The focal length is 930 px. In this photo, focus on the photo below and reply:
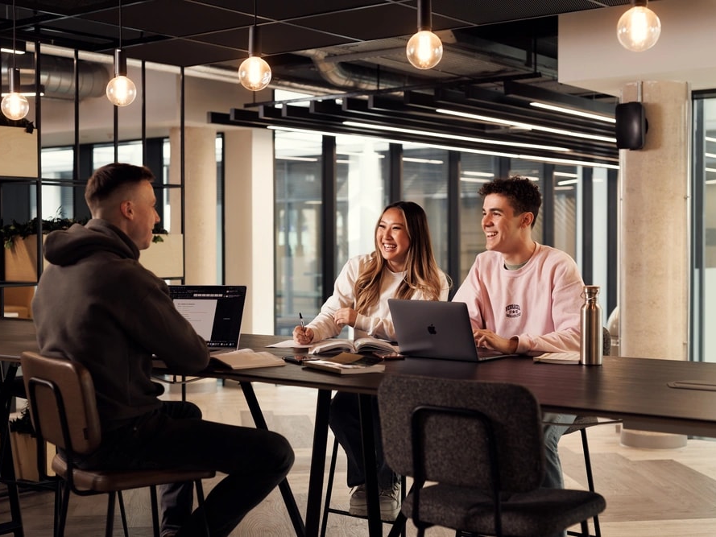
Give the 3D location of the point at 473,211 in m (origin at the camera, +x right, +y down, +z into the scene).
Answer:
(1.55, -0.77, 12.47)

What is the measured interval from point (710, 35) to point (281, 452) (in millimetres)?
4058

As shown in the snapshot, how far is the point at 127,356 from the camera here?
3.09 m

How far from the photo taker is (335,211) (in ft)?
33.5

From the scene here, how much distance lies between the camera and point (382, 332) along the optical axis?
4465mm

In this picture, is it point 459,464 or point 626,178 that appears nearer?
point 459,464

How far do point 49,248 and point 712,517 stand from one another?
3656 mm

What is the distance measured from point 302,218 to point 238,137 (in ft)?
4.71

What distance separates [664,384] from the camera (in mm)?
2903

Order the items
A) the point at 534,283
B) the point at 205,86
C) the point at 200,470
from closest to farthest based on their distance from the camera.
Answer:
the point at 200,470 < the point at 534,283 < the point at 205,86

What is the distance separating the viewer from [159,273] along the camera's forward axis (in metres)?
6.57

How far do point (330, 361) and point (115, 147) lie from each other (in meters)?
3.63

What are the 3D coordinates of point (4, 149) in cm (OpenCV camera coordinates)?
(-205, -69, 537)

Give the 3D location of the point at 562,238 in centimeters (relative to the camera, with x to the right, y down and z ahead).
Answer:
(313, -46, 1419)

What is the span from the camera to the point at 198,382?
8.79 m

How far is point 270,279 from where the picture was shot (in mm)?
9591

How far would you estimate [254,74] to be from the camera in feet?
13.4

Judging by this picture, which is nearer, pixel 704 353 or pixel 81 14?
pixel 81 14

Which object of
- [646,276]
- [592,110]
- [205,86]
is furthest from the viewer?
[205,86]

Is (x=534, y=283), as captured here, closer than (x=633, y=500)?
Yes

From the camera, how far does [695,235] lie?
7.02m

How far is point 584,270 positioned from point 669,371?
456 inches

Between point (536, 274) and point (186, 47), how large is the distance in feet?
11.9
